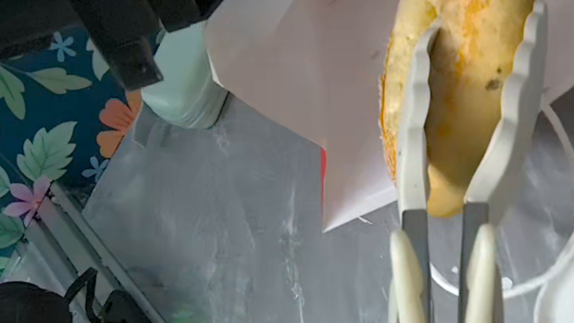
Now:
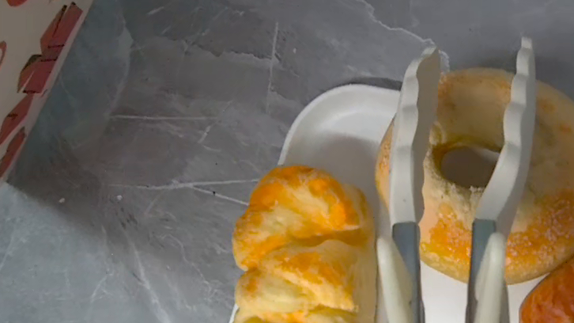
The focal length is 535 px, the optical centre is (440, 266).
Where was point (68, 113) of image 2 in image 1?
hidden
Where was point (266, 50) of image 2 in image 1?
out of view
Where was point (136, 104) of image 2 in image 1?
hidden
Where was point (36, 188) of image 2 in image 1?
hidden
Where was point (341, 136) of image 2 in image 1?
out of view
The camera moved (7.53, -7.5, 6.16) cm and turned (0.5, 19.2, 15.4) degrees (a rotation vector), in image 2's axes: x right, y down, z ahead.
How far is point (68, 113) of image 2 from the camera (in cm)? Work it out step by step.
In image 1: hidden, so can't triangulate
Depth ≈ 31.7 cm
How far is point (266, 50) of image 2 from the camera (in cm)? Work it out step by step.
In image 1: out of view, so can't triangulate
Depth ≈ 29.5 cm
